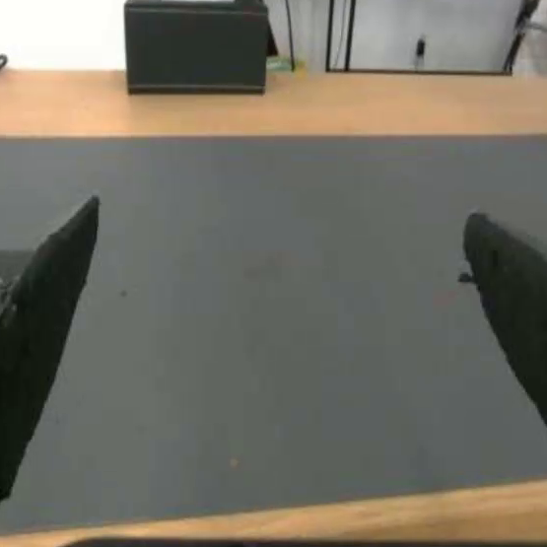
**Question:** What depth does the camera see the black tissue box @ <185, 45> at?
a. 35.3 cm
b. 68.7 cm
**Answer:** b

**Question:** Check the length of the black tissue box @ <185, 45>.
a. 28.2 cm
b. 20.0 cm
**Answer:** b

